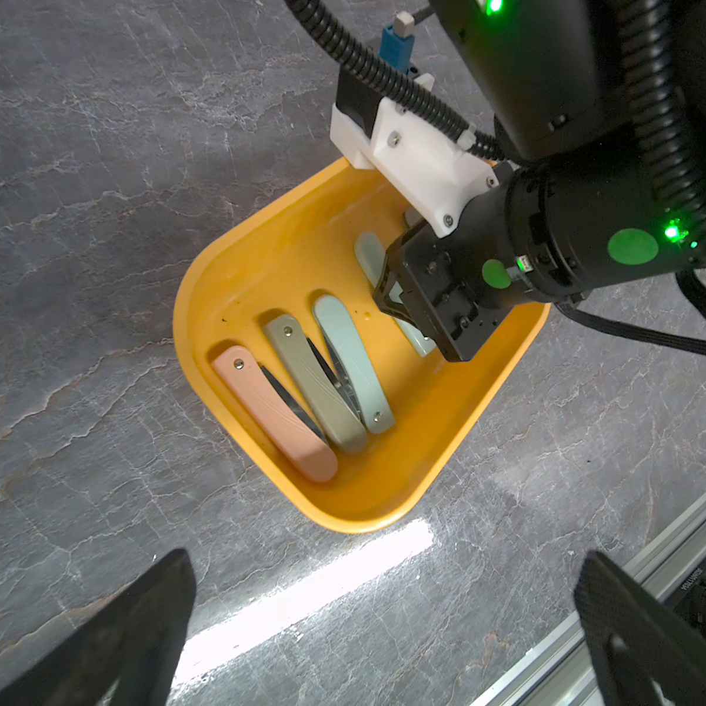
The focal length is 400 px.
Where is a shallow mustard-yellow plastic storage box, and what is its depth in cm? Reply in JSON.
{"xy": [283, 258], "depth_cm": 26.7}
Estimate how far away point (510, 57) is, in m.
0.115
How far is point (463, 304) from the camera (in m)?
0.209
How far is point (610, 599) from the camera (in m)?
0.078
